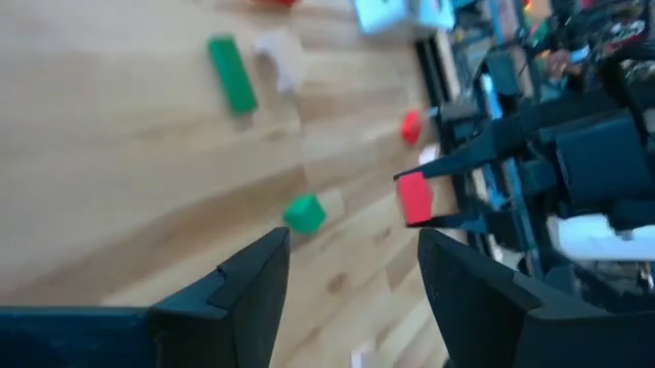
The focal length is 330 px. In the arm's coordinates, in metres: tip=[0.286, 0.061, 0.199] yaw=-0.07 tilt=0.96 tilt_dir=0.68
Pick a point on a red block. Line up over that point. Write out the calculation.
Red block: at (412, 189)
Spot straight below the gripper: (140, 258)
Error right in the image ≈ 0.117 m
Error up in the image ≈ 0.047 m
Image right, in the arm's axes = (cos(yaw), sin(yaw)) = (cos(-0.07), sin(-0.07)) = (0.998, -0.070)
Image up, in the arm's axes = (-sin(yaw), cos(yaw)) = (0.070, 0.998)
Move = error right * image right + error up * image up = 0.117 * (0.998, -0.070) + 0.047 * (0.070, 0.998) = (0.120, 0.039) m
New position = tip + move = (0.286, 0.061) + (0.120, 0.039) = (0.406, 0.100) m
Distance to move = sqrt(0.120^2 + 0.039^2) = 0.126 m
Lined up before moving (within 0.02 m)? 0.126 >= 0.02, so no
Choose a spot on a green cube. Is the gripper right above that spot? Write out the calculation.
Green cube: at (303, 214)
Spot straight below the gripper: (140, 258)
Error right in the image ≈ 0.142 m
Error up in the image ≈ 0.048 m
Image right, in the arm's axes = (cos(yaw), sin(yaw)) = (cos(-0.07), sin(-0.07)) = (0.998, -0.070)
Image up, in the arm's axes = (-sin(yaw), cos(yaw)) = (0.070, 0.998)
Move = error right * image right + error up * image up = 0.142 * (0.998, -0.070) + 0.048 * (0.070, 0.998) = (0.145, 0.038) m
New position = tip + move = (0.286, 0.061) + (0.145, 0.038) = (0.431, 0.099) m
Distance to move = sqrt(0.145^2 + 0.038^2) = 0.150 m
Lined up (within 0.02 m)? 0.150 >= 0.02, so no
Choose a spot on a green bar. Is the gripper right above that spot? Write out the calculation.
Green bar: at (221, 46)
Spot straight below the gripper: (140, 258)
Error right in the image ≈ 0.041 m
Error up in the image ≈ 0.202 m
Image right, in the arm's axes = (cos(yaw), sin(yaw)) = (cos(-0.07), sin(-0.07)) = (0.998, -0.070)
Image up, in the arm's axes = (-sin(yaw), cos(yaw)) = (0.070, 0.998)
Move = error right * image right + error up * image up = 0.041 * (0.998, -0.070) + 0.202 * (0.070, 0.998) = (0.055, 0.199) m
New position = tip + move = (0.286, 0.061) + (0.055, 0.199) = (0.341, 0.260) m
Distance to move = sqrt(0.055^2 + 0.199^2) = 0.206 m
Lined up (within 0.02 m)? 0.206 >= 0.02, so no
